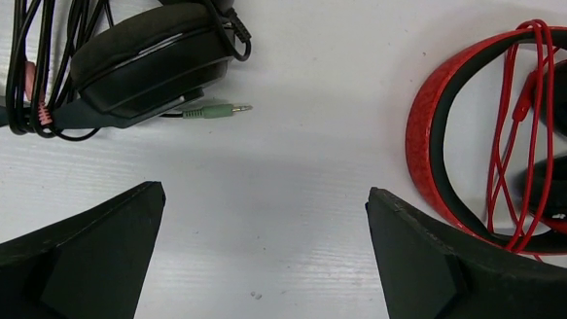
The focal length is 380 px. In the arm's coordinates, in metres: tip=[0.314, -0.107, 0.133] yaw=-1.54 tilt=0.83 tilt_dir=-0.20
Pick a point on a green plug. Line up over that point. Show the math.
Green plug: pixel (215, 112)
Spot straight below the gripper: (228, 160)
Error right in the picture ≈ -0.009 m
Error up in the picture ≈ 0.033 m
Picture right, in the arm's axes = (cos(yaw), sin(yaw)) = (cos(-1.54), sin(-1.54)) = (0.031, -1.000)
Picture up, in the arm's axes = (-sin(yaw), cos(yaw)) = (1.000, 0.031)
Move = error right · picture right + error up · picture up = -0.009 · (0.031, -1.000) + 0.033 · (1.000, 0.031) = (0.033, 0.010) m
New position = tip + move = (0.314, -0.107) + (0.033, 0.010) = (0.347, -0.097) m
Distance to move = √(0.033² + 0.010²) = 0.034 m
Lined up before moving (within 0.02 m)? 0.034 ≥ 0.02, so no
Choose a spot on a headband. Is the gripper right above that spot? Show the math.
Headband: pixel (424, 143)
Spot straight below the gripper: (228, 160)
Error right in the picture ≈ 0.131 m
Error up in the picture ≈ 0.014 m
Picture right, in the arm's axes = (cos(yaw), sin(yaw)) = (cos(-1.54), sin(-1.54)) = (0.031, -1.000)
Picture up, in the arm's axes = (-sin(yaw), cos(yaw)) = (1.000, 0.031)
Move = error right · picture right + error up · picture up = 0.131 · (0.031, -1.000) + 0.014 · (1.000, 0.031) = (0.018, -0.131) m
New position = tip + move = (0.314, -0.107) + (0.018, -0.131) = (0.332, -0.238) m
Distance to move = √(0.018² + (-0.131)²) = 0.132 m
Lined up (within 0.02 m)? 0.132 ≥ 0.02, so no
